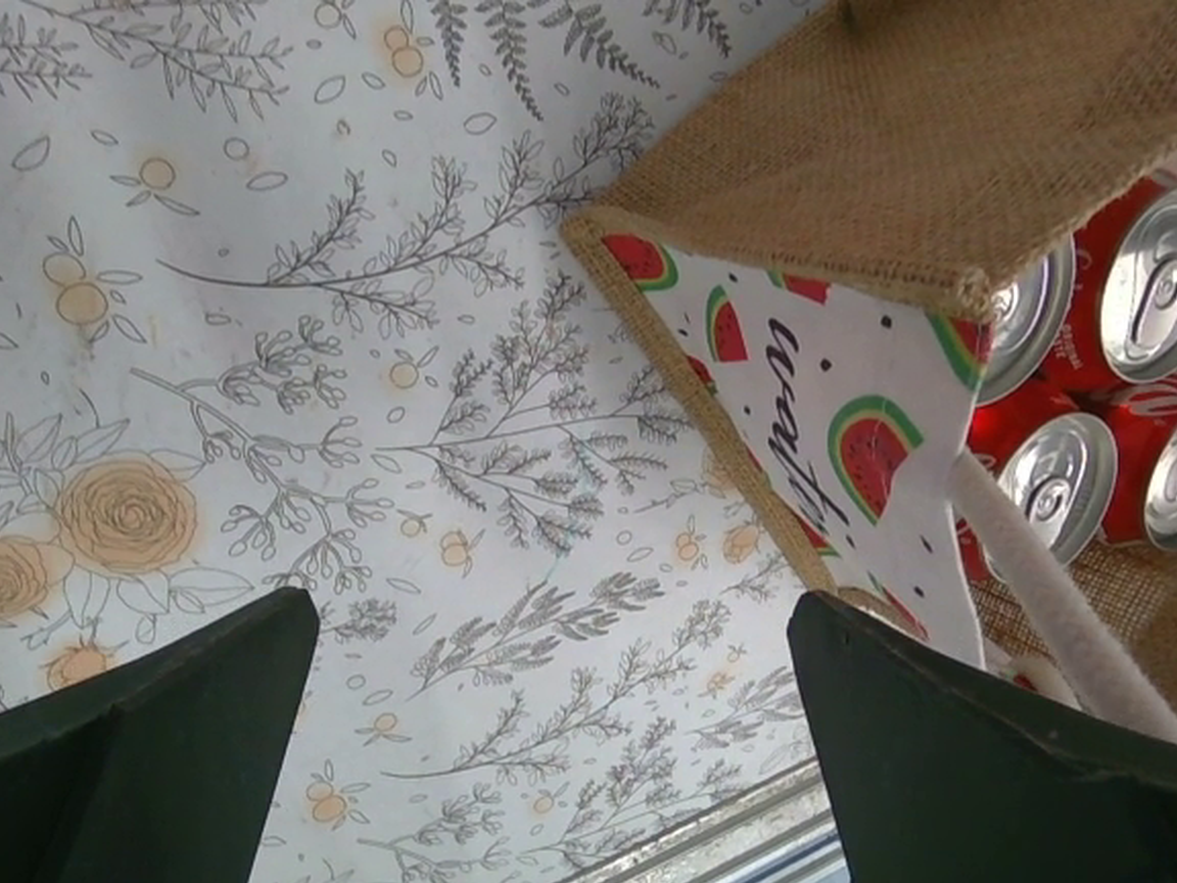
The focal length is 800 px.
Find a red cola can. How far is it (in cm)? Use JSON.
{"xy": [1143, 311], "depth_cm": 21.7}
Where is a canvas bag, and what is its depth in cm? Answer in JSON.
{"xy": [912, 148], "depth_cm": 20.5}
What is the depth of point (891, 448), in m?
0.180
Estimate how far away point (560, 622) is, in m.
0.322
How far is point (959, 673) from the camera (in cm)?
10.2
